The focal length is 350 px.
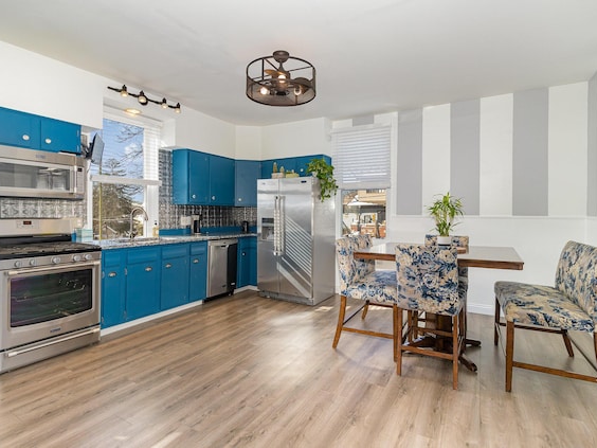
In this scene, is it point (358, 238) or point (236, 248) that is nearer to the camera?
point (358, 238)

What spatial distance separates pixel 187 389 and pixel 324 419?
100 cm

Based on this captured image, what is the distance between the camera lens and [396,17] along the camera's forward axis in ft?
8.57

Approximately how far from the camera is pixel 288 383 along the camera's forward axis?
2569 mm

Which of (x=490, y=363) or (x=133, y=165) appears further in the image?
(x=133, y=165)

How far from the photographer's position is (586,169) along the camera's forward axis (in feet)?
13.0

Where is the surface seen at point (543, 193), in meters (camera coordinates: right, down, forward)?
(2.86, -0.36, 4.18)

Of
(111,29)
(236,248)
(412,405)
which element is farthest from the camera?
(236,248)

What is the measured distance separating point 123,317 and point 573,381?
3984 mm

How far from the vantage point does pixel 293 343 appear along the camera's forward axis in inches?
132

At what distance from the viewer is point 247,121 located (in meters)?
5.48

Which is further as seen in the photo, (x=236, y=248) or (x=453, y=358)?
(x=236, y=248)

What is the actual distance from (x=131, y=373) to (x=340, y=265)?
1.92 metres

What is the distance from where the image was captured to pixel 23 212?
320cm

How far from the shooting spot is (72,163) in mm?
3313

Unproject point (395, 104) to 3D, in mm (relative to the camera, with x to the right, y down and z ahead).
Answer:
(1275, -1579, 4662)

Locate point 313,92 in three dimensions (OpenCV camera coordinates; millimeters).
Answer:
(116, -1006, 2688)

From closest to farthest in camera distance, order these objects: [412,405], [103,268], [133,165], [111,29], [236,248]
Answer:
[412,405]
[111,29]
[103,268]
[133,165]
[236,248]

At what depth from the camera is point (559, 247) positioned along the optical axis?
161 inches

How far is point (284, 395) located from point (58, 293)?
83.7 inches

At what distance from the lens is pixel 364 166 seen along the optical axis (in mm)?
5267

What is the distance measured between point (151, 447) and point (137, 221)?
10.5 feet

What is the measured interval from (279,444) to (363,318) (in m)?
2.37
